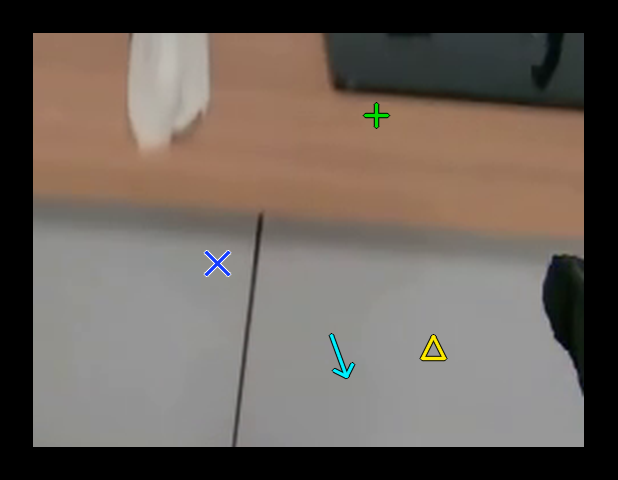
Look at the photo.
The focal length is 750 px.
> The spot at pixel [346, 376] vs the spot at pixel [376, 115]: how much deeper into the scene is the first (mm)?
Taking the spot at pixel [376, 115] as the reference, the spot at pixel [346, 376] is farther away by 71 millimeters.
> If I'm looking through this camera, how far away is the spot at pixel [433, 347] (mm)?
The distance from the camera to the spot at pixel [433, 347] is 446 millimeters.
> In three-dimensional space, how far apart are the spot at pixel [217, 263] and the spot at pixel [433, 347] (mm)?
Measured in 3D, the distance from the spot at pixel [217, 263] to the spot at pixel [433, 347] is 141 millimeters.
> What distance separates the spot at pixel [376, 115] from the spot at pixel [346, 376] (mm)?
distance from the spot at pixel [376, 115] to the spot at pixel [346, 376] is roughly 163 millimeters
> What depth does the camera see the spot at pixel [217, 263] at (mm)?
The estimated depth of the spot at pixel [217, 263] from the camera is 391 millimeters.
